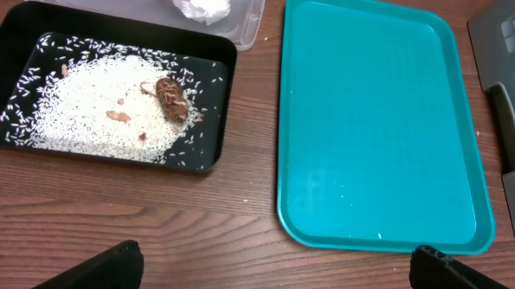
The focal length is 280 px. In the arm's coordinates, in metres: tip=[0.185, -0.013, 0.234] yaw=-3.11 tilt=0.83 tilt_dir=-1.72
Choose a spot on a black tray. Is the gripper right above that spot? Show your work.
Black tray: pixel (37, 20)
Going straight down, the gripper lands at: (235, 259)
Offset right in the picture ≈ -0.262 m
Offset up in the picture ≈ 0.278 m
Picture right, in the arm's axes = (cos(yaw), sin(yaw)) = (cos(-3.11), sin(-3.11)) = (-1.000, -0.032)
Picture up, in the arm's axes = (-sin(yaw), cos(yaw)) = (0.032, -1.000)
Move = offset right × picture right + offset up × picture up = -0.262 × (-1.000, -0.032) + 0.278 × (0.032, -1.000) = (0.271, -0.270) m
New position = tip + move = (0.185, -0.013) + (0.271, -0.270) = (0.456, -0.283) m
Distance to move = √(0.271² + (-0.270)²) = 0.383 m
Lined up (within 0.02 m)? 0.383 ≥ 0.02, so no
